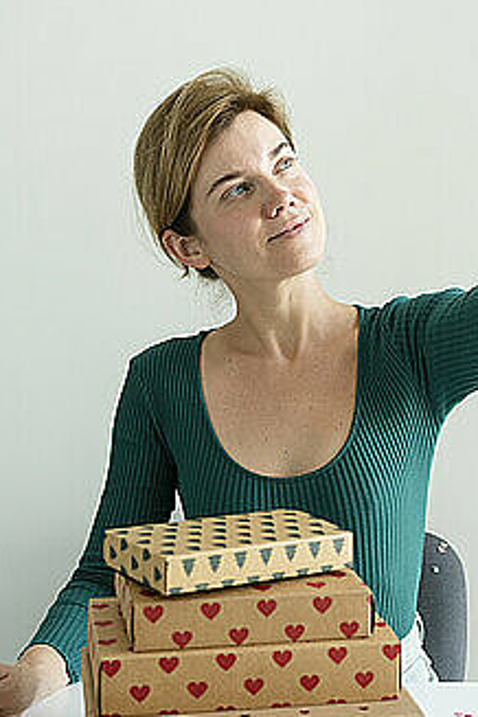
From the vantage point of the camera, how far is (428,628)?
2.34m

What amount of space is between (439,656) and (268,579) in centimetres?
112

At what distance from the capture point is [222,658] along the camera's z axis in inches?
49.1

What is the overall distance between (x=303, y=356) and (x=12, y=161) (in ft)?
3.54

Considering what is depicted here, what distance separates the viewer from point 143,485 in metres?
1.94

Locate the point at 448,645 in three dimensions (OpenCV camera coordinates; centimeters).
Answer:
(35, 49, 233)

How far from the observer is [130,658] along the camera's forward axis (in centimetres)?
124

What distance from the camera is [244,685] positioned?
1256 mm

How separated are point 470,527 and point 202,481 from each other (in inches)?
42.2

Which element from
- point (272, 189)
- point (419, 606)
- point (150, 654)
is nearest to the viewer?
point (150, 654)

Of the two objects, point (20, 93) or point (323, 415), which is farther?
point (20, 93)

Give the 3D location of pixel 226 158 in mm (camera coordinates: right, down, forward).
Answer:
(-16, -266, 1826)

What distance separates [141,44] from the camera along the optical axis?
270 centimetres

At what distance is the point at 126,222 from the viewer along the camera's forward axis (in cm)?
273

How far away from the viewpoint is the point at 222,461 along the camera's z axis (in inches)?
71.2

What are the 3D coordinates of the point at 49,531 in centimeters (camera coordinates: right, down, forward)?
(-38, 35, 278)

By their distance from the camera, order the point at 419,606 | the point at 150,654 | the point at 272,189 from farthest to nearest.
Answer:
the point at 419,606 > the point at 272,189 > the point at 150,654

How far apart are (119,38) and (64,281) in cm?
49

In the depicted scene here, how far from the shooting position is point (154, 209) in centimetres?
194

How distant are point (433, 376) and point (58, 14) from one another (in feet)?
4.26

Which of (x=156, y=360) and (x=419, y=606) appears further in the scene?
(x=419, y=606)

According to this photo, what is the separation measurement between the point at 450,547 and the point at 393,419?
787 mm

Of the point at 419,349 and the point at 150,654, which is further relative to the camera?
the point at 419,349
